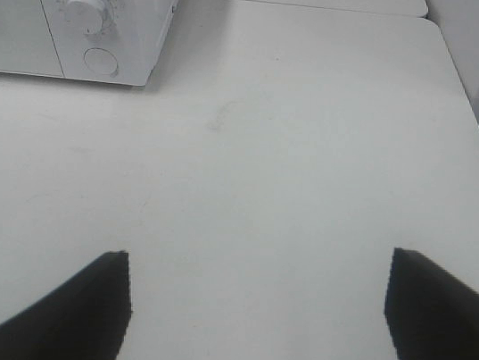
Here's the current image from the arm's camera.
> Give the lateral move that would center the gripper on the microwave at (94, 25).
150 millimeters to the left, roughly.
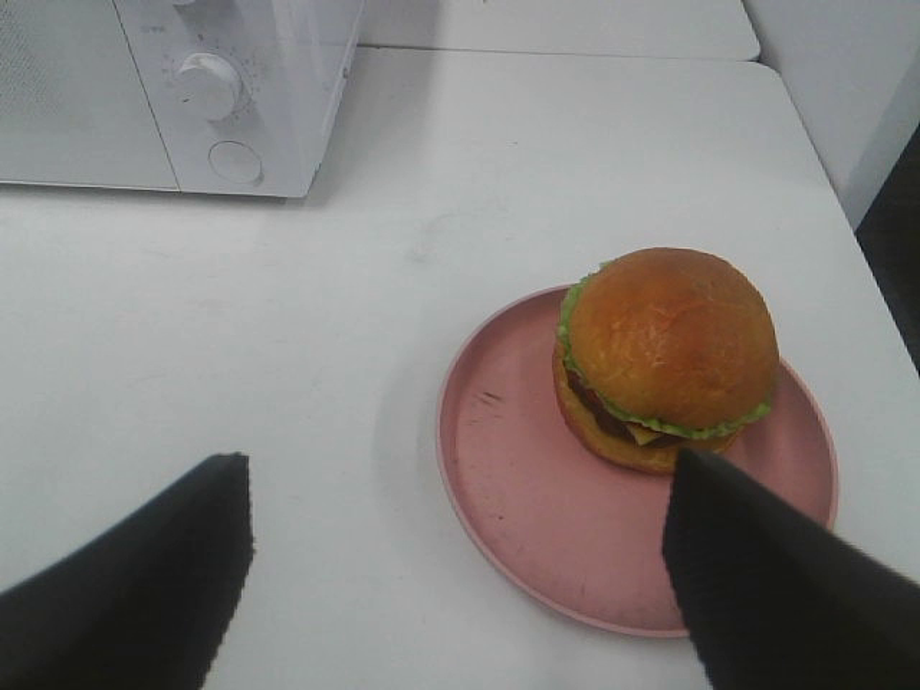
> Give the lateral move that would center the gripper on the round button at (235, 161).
143 millimeters to the left, roughly.
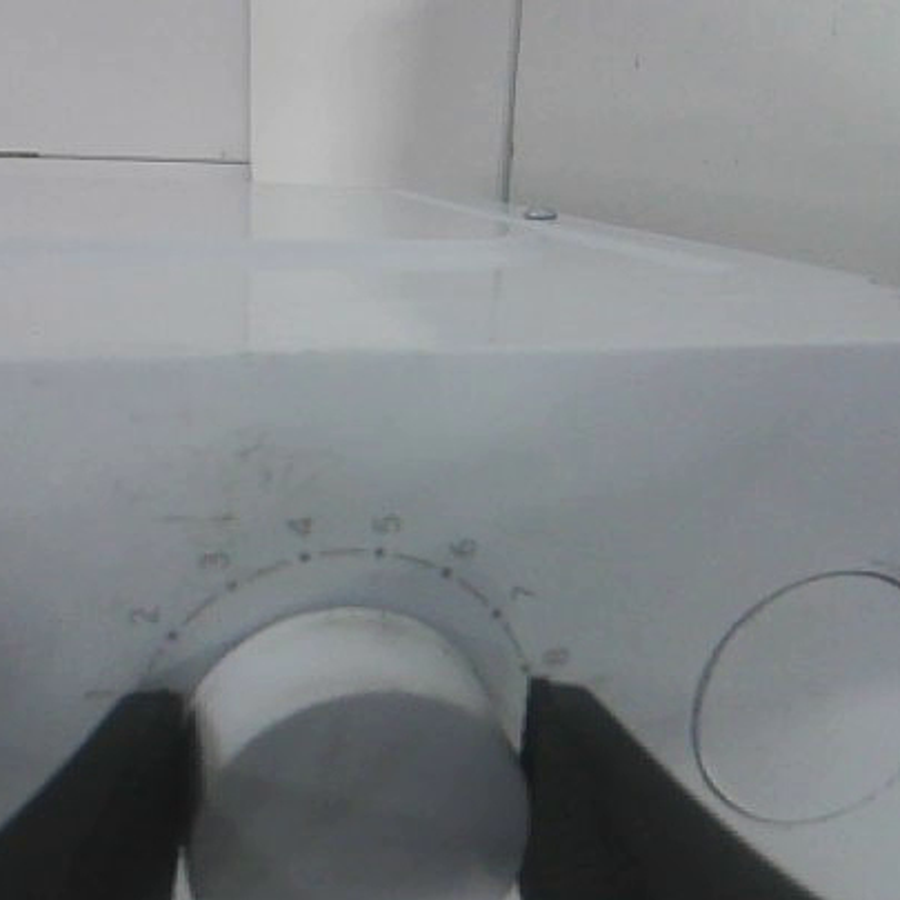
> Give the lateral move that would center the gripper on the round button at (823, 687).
58 millimeters to the right, roughly.
